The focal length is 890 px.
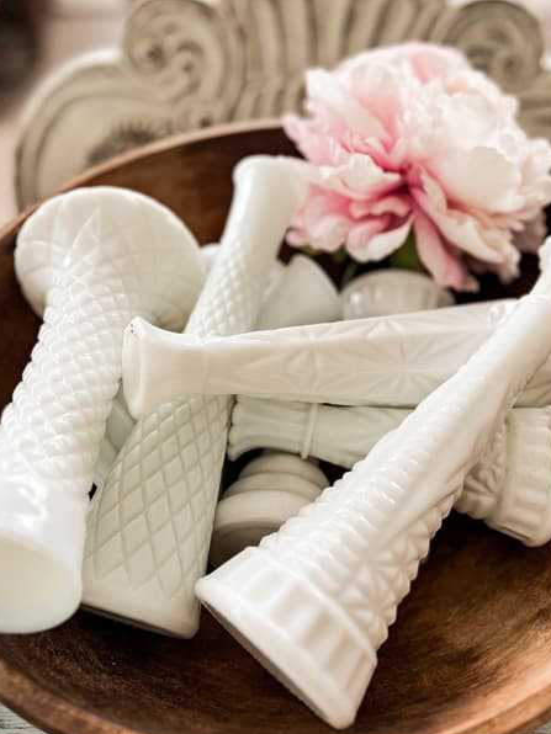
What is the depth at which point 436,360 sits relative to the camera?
441 millimetres

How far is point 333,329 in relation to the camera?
1.42 ft

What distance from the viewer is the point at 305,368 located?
42 centimetres

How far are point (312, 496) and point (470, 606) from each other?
9 centimetres

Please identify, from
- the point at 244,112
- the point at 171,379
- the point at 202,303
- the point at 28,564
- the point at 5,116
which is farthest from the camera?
the point at 5,116

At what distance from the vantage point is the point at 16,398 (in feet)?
1.26

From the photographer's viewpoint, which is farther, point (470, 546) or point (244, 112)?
point (244, 112)

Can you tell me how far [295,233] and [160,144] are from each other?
13cm

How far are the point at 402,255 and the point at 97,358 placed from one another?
22cm

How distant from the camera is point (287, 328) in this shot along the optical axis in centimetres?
44

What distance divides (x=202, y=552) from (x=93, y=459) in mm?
62

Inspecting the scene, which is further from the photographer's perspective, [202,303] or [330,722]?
[202,303]

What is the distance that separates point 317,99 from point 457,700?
337 mm

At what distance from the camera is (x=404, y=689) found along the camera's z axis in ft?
1.23

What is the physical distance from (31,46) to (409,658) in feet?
6.96

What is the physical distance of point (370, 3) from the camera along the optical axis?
0.80 metres

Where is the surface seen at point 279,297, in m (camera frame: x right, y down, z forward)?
(0.00, -0.04, 0.50)

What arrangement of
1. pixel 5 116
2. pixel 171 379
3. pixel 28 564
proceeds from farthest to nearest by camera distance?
pixel 5 116, pixel 171 379, pixel 28 564

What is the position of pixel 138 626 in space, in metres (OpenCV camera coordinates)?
(-0.06, 0.11, 0.39)

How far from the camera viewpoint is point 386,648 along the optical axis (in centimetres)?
40

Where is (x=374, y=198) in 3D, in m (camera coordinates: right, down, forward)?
(0.06, -0.09, 0.50)

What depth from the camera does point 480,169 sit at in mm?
471

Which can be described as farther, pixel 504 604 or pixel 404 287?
pixel 404 287
